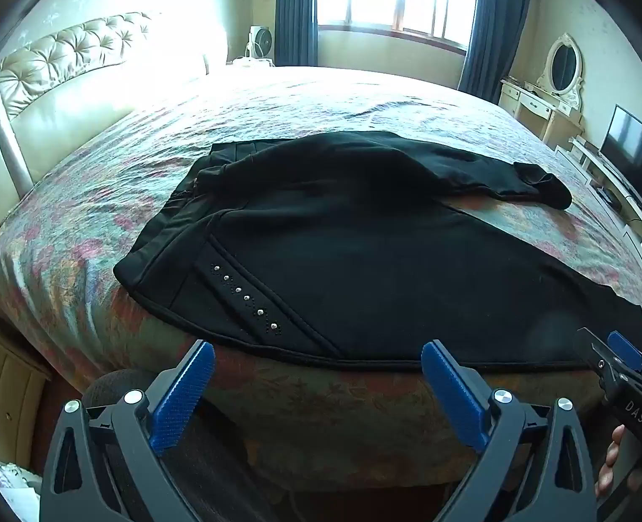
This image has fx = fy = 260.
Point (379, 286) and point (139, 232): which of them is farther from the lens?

Point (139, 232).

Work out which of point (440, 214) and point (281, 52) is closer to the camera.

Point (440, 214).

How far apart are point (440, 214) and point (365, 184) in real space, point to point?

About 102 millimetres.

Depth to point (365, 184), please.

About 311 millimetres.

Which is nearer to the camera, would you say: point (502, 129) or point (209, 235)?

Point (209, 235).

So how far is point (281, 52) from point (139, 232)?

About 3070 millimetres.

